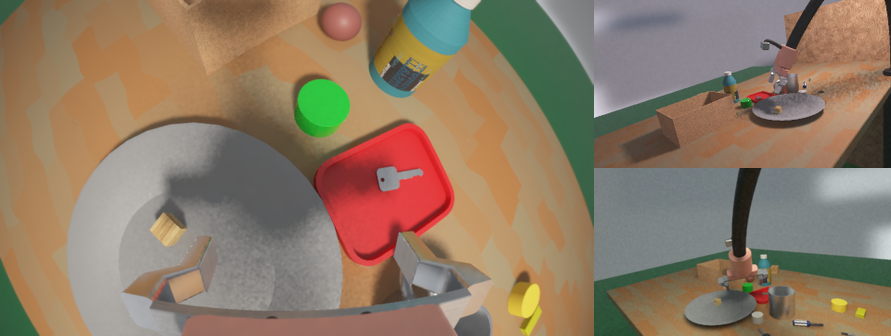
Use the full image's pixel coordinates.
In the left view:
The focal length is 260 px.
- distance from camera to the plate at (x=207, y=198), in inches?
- 8.0 inches.
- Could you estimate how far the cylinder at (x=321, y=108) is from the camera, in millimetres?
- It's about 206 millimetres away.
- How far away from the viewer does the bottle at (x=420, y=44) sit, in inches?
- The camera is 6.8 inches from the bottle at (x=420, y=44).
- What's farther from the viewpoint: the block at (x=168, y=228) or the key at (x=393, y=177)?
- That's the key.
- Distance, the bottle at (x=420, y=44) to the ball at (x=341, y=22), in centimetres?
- Roughly 8.5 centimetres in a straight line.
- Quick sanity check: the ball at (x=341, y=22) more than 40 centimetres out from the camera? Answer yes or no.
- no
